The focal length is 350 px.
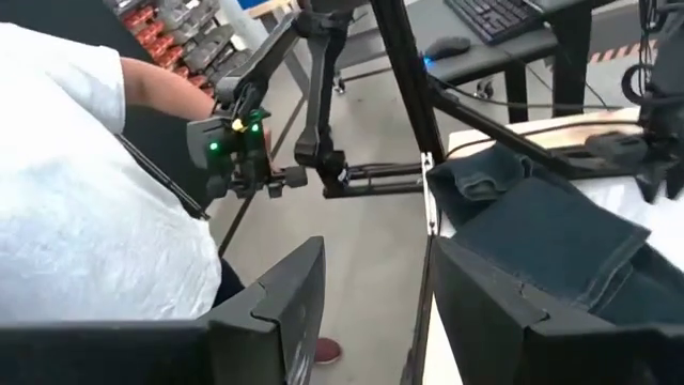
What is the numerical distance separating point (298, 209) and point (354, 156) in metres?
0.521

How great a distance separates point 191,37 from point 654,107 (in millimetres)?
3835

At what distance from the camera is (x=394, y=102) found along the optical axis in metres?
2.648

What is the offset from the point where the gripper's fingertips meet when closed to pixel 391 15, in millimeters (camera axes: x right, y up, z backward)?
(53, 263, -359)

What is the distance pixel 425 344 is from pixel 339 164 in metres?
0.411

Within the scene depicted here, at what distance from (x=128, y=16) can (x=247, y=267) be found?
250.3 centimetres

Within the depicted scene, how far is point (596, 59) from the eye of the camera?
2098 millimetres

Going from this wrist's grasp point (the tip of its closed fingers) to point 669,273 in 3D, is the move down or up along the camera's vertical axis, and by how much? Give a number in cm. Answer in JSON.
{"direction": "down", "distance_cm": 8.5}

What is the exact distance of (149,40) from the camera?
9.905ft

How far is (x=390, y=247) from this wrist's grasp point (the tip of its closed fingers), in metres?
1.705

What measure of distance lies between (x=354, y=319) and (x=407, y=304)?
0.840 feet

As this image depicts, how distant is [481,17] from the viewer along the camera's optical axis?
949mm

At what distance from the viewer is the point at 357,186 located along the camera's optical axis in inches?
31.38

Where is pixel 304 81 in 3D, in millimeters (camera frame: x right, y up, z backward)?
(-279, 770, -2356)

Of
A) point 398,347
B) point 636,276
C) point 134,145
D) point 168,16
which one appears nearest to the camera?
point 636,276

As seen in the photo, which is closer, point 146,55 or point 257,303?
point 257,303

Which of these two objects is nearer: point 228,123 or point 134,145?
point 228,123

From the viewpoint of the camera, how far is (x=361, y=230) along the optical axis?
1.930 metres

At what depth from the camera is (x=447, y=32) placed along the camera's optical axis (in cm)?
100.4

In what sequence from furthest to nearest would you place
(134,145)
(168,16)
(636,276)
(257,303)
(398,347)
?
(168,16) → (134,145) → (398,347) → (636,276) → (257,303)

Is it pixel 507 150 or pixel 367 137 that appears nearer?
pixel 507 150

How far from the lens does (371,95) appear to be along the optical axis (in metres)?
2.851

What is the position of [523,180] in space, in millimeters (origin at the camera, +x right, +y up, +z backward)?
(310, 25, -598)

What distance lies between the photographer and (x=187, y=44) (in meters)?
3.373

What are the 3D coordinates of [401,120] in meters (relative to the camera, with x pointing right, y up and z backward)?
(0.401, 0.528, -2.454)

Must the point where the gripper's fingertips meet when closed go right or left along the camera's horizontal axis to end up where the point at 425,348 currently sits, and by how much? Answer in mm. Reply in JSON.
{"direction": "right", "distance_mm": 111}

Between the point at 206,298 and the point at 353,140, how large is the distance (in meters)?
1.988
